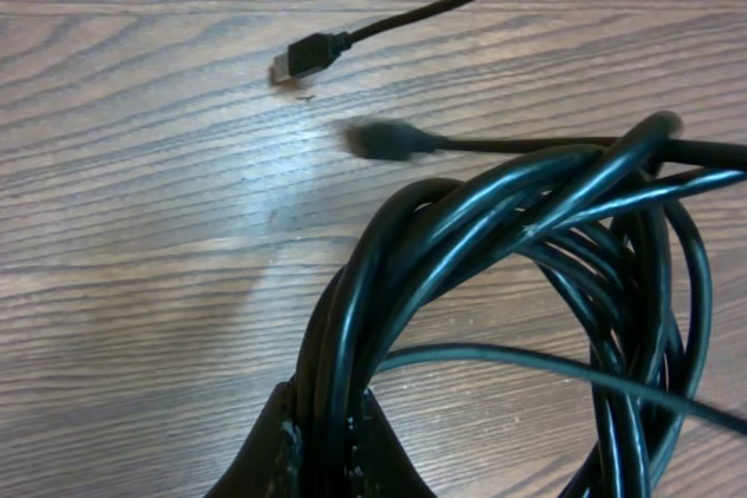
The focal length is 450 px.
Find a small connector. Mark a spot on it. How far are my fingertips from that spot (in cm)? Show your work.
Where the fingertips would meet: at (327, 408), depth ~ 9.5 cm
Small connector: at (313, 53), depth ~ 25.0 cm
Forward = object depth - fingertip depth = 25.0 - 9.5 = 15.5 cm
Right of the fingertips ~ -0.9 cm
Down from the fingertips ~ -14.4 cm
Straight-line distance = sqrt(forward**2 + right**2 + down**2) = sqrt(15.5**2 + (-0.9)**2 + (-14.4)**2) = 21.2 cm
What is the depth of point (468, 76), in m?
0.27
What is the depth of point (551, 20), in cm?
29.0
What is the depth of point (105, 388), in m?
0.22
